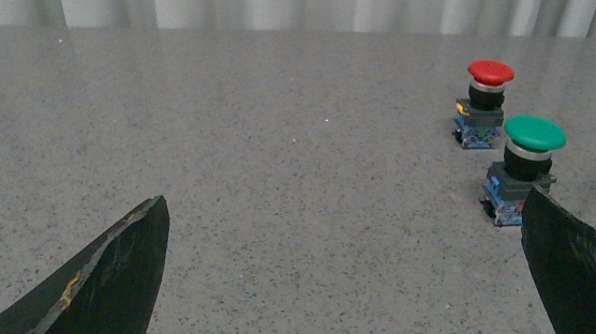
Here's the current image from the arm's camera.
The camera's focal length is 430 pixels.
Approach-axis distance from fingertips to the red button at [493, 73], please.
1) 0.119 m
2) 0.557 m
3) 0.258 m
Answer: 3) 0.258 m
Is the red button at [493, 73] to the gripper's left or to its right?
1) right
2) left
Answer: 1) right
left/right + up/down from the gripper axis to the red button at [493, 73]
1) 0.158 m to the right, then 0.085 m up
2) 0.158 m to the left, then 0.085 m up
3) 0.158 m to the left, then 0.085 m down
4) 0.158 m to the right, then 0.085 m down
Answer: 4) 0.158 m to the right, then 0.085 m down
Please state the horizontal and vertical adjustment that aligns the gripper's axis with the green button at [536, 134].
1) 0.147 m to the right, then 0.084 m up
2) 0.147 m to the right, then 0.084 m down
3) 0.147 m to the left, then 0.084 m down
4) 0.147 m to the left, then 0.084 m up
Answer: 2) 0.147 m to the right, then 0.084 m down
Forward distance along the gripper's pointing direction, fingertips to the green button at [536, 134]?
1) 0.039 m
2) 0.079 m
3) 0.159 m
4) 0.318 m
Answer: 3) 0.159 m
